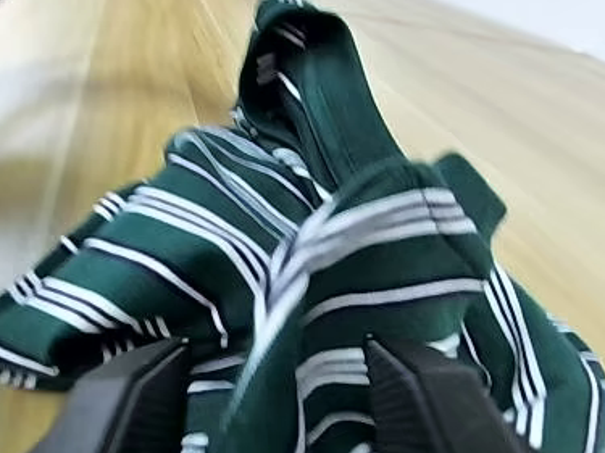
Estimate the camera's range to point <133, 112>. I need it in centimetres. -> About 33.3 cm.
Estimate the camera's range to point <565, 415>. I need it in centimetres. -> About 14.5 cm.
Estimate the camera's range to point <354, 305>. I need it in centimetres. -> About 11.9 cm.
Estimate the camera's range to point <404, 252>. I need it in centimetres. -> About 12.0 cm.
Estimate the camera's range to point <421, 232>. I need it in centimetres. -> About 12.0 cm.
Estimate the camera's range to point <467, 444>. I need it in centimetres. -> About 6.1 cm.
